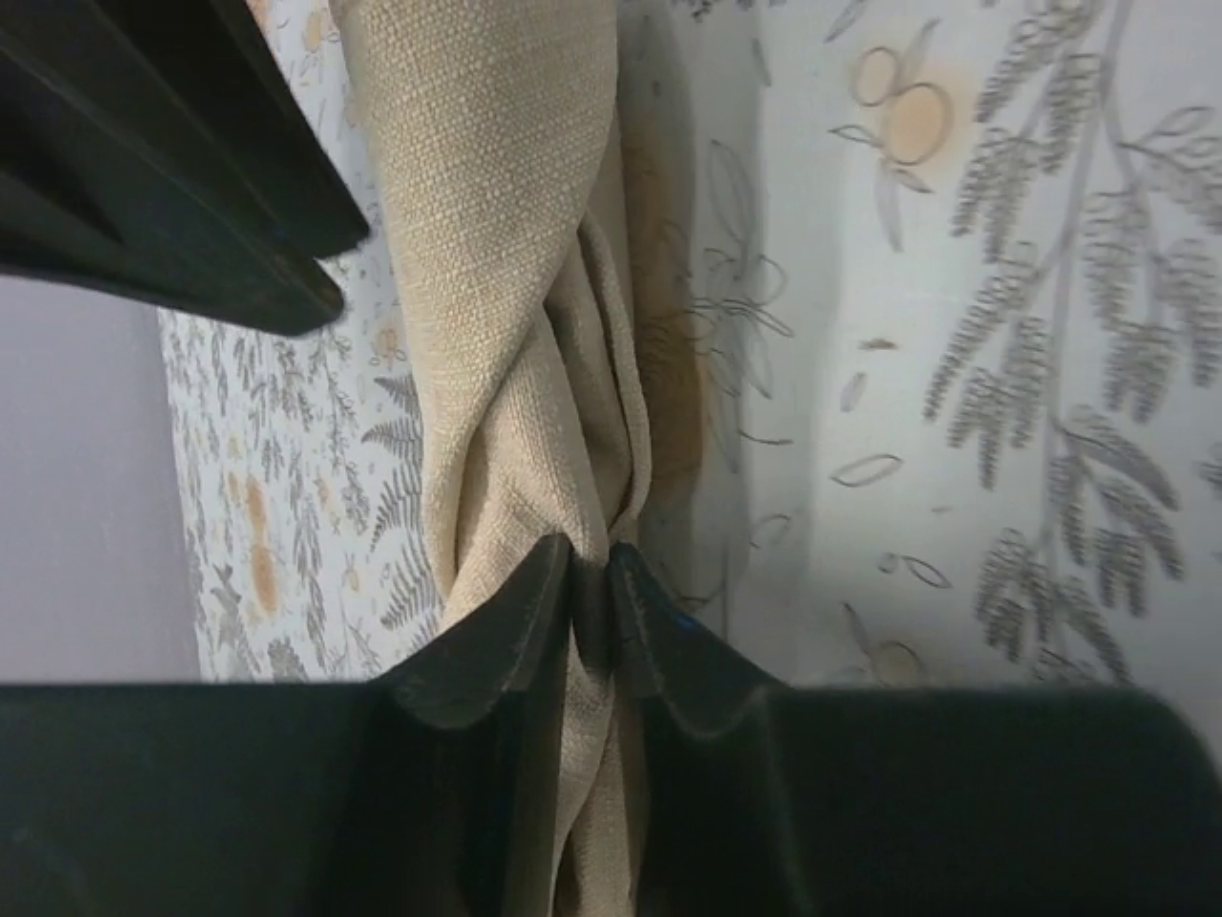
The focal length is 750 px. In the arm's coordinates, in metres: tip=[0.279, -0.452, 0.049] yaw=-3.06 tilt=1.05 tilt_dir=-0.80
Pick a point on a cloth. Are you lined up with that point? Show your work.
Cloth: at (485, 100)
Going straight down, the gripper lands at: (675, 535)
Error right in the picture ~ 0.004 m
Error up in the picture ~ 0.080 m
Picture right, in the arm's axes = (cos(yaw), sin(yaw)) = (cos(-3.06), sin(-3.06)) = (-0.997, -0.082)
Picture up, in the arm's axes = (-sin(yaw), cos(yaw)) = (0.082, -0.997)
Move = error right * picture right + error up * picture up = 0.004 * (-0.997, -0.082) + 0.080 * (0.082, -0.997) = (0.003, -0.080) m
Goal = tip + move = (0.279, -0.452) + (0.003, -0.080) = (0.282, -0.532) m
Distance to move = sqrt(0.003**2 + (-0.080)**2) = 0.080 m
Lined up (within 0.02 m)? 0.080 >= 0.02, so no
